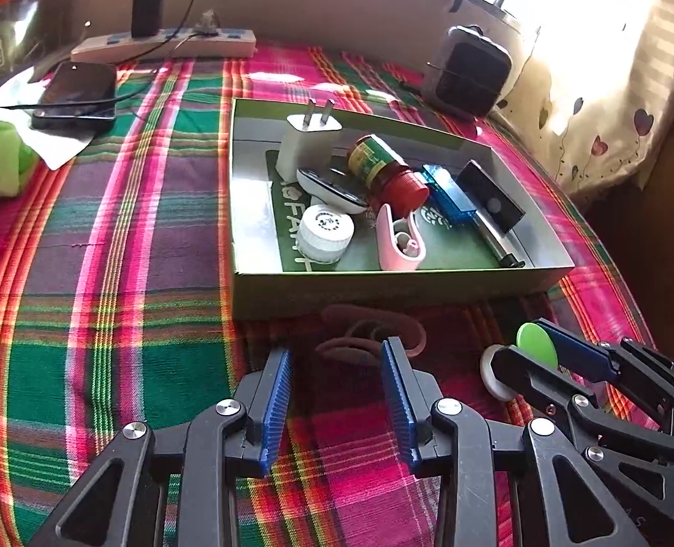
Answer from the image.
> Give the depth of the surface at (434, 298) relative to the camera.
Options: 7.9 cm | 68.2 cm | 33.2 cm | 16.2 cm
16.2 cm
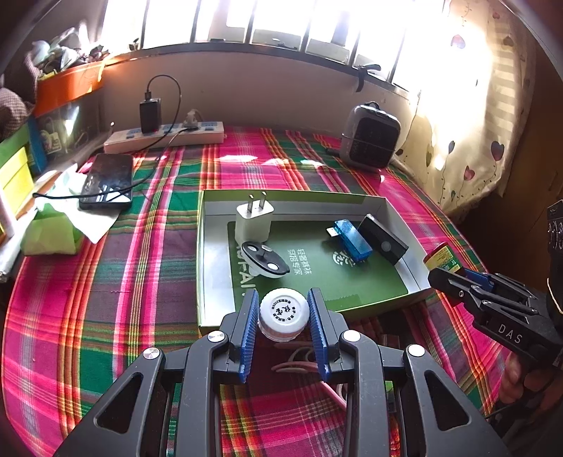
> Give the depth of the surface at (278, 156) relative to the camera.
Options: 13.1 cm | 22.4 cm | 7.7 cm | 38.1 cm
38.1 cm
